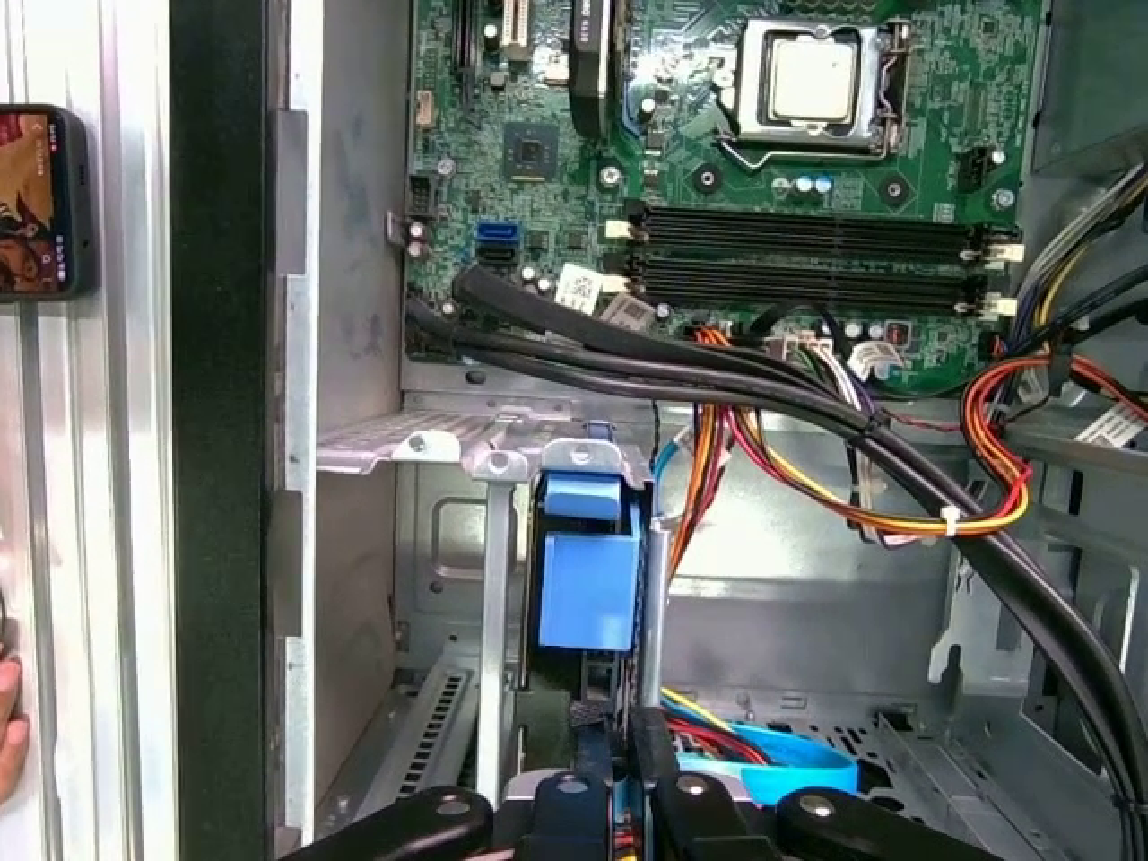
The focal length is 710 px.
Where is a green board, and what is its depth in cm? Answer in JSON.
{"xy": [974, 45], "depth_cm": 27.5}
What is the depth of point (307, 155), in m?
0.14
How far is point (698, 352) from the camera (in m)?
0.23
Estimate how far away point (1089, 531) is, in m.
0.23
